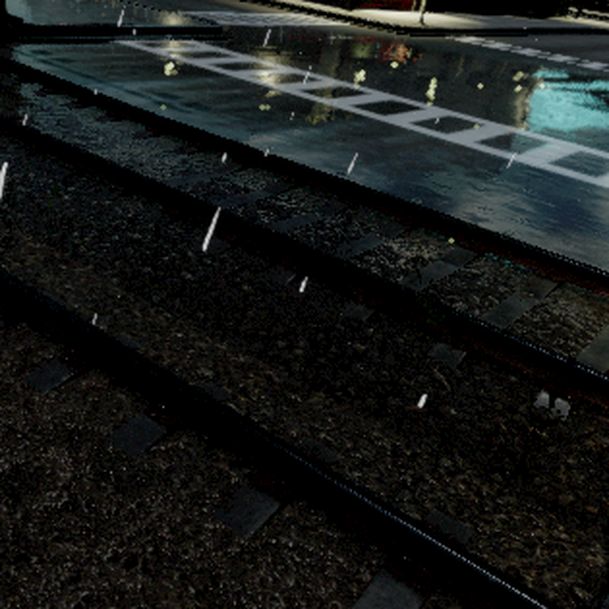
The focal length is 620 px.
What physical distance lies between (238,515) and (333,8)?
34.8 metres

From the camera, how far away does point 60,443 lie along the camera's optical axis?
10.6 ft

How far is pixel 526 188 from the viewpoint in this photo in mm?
10763

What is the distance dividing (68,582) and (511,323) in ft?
14.6

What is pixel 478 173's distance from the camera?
36.5 feet

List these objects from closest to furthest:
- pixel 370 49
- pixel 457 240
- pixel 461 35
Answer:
pixel 457 240 < pixel 370 49 < pixel 461 35

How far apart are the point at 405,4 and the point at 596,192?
32396mm

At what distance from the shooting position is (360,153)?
10965mm

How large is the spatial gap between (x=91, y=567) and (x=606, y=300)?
18.6 ft

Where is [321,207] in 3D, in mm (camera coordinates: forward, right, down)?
(7591, 127, -1043)

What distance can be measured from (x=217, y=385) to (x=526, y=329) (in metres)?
2.95

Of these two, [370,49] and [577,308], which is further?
[370,49]

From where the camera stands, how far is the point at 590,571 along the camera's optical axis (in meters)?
3.35

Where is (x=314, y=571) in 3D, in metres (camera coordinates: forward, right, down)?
(2.84, 0.04, 1.28)

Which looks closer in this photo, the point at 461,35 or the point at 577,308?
the point at 577,308

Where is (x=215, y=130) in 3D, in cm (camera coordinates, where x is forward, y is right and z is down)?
(1074, -156, -277)

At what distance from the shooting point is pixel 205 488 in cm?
317

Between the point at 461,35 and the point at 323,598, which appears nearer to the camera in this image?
the point at 323,598

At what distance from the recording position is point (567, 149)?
13901 mm

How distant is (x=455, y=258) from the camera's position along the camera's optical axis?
6.89 metres

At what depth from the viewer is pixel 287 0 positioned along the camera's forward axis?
1364 inches

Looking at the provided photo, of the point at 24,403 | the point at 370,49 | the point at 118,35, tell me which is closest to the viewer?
the point at 24,403

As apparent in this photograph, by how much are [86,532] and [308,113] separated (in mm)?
11422
